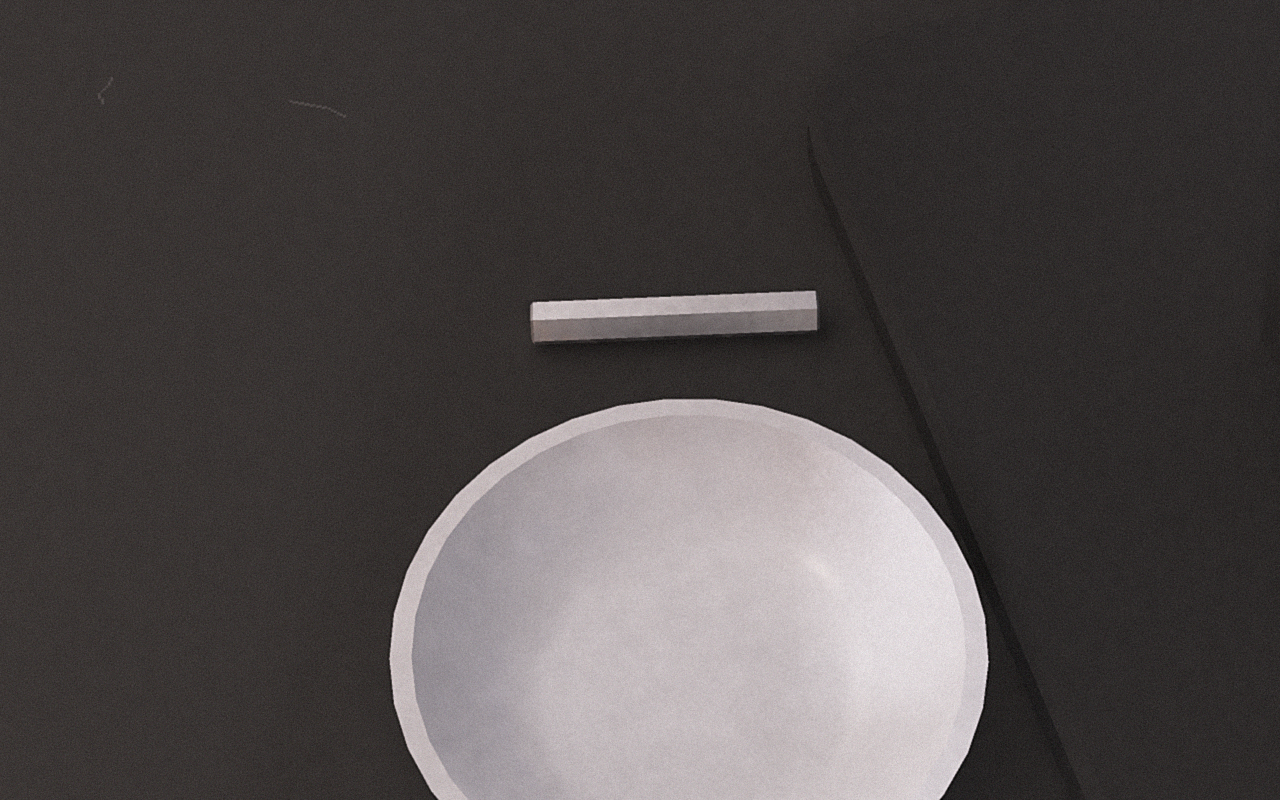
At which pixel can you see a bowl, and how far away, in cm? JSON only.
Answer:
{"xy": [689, 619], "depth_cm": 33.1}

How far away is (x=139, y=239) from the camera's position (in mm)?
383

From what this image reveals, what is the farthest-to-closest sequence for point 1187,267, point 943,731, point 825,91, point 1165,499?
point 825,91, point 1187,267, point 1165,499, point 943,731

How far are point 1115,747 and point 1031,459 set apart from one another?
4.9 cm

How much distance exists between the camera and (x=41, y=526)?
34.8 centimetres

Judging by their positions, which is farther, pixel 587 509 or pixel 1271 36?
pixel 1271 36

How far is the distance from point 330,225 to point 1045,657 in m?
0.14

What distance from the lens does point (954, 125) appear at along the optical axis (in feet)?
1.25

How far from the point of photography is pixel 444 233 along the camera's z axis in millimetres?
382

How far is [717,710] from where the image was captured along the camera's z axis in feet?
1.05

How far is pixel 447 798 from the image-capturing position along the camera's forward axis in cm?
29.8

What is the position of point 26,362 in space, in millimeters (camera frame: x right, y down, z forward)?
(-100, -6, 367)

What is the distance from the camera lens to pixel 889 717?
31.6 cm

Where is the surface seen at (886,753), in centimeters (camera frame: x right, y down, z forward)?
(3.4, 4.9, 31.2)

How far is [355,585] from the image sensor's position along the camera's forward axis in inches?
13.39

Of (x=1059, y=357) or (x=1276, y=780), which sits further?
(x=1059, y=357)

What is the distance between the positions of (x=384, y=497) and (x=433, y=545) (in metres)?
0.03

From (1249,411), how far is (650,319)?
0.308ft
